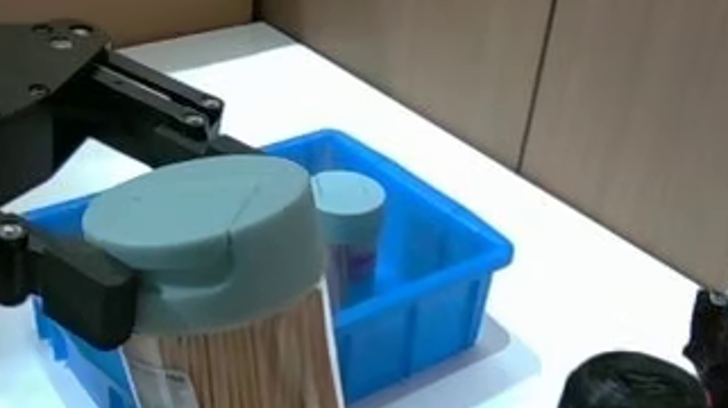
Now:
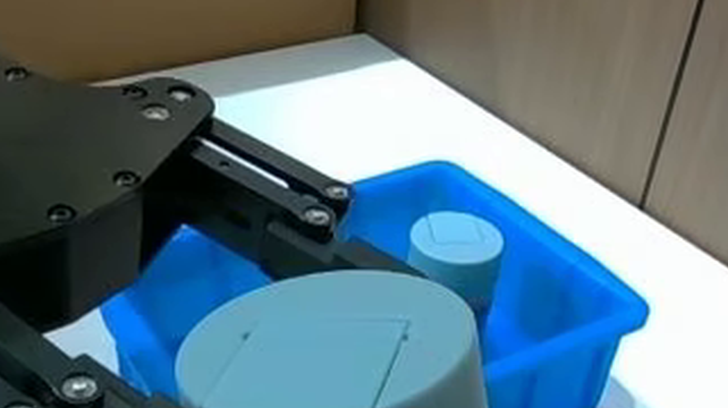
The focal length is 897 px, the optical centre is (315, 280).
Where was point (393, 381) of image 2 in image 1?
[245, 214]
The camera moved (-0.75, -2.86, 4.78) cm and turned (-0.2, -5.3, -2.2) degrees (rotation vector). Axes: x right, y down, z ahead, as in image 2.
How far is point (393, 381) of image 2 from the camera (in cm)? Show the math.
Same point in image 1: (245, 214)
Lens distortion: small
Without the rotation = (245, 214) rotated by (0.2, 5.3, 2.2) degrees = (331, 210)
Parallax in y = 210 - 381 = -171 px
Pixels from centre = 210 - 280 = -70 px
Depth = (focal length · move down - pixels from centre · move ahead) / parallax = (897 · (-2.86) - (-70) · 4.78) / (-171) = (-2565.42 - (-334.6)) / (-171) = -2230.82 / (-171) = 13.0 cm
